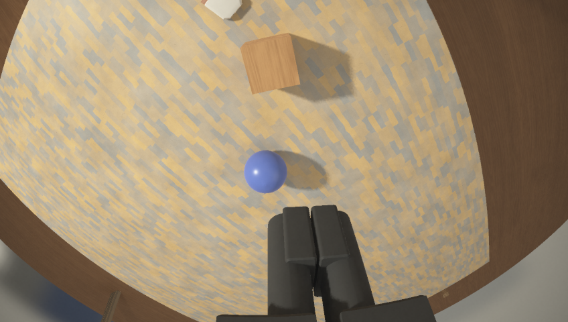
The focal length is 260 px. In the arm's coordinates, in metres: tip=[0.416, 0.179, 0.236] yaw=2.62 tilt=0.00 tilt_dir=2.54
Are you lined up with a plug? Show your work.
Plug: at (223, 7)
Going straight down, the gripper lands at: (283, 71)
Error right in the picture ≈ -0.073 m
Error up in the picture ≈ 0.081 m
Picture right, in the arm's axes = (cos(yaw), sin(yaw)) = (cos(2.62), sin(2.62)) = (-0.867, 0.498)
Picture up, in the arm's axes = (-sin(yaw), cos(yaw)) = (-0.498, -0.867)
Move = error right × picture right + error up × picture up = -0.073 × (-0.867, 0.498) + 0.081 × (-0.498, -0.867) = (0.023, -0.107) m
Target = tip + move = (0.416, 0.179) + (0.023, -0.107) = (0.439, 0.072) m
Length of the move = √(0.023² + (-0.107)²) = 0.109 m
Lined up (within 0.02 m)? 0.109 ≥ 0.02, so no
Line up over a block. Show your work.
Block: at (270, 63)
Going straight down, the gripper lands at: (283, 71)
Error right in the picture ≈ -0.014 m
Error up in the picture ≈ 0.010 m
Picture right, in the arm's axes = (cos(yaw), sin(yaw)) = (cos(2.62), sin(2.62)) = (-0.867, 0.498)
Picture up, in the arm's axes = (-sin(yaw), cos(yaw)) = (-0.498, -0.867)
Move = error right × picture right + error up × picture up = -0.014 × (-0.867, 0.498) + 0.010 × (-0.498, -0.867) = (0.007, -0.016) m
Target = tip + move = (0.416, 0.179) + (0.007, -0.016) = (0.423, 0.163) m
Length of the move = √(0.007² + (-0.016)²) = 0.017 m
Lined up before the move (within 0.02 m)? 0.017 < 0.02, so yes
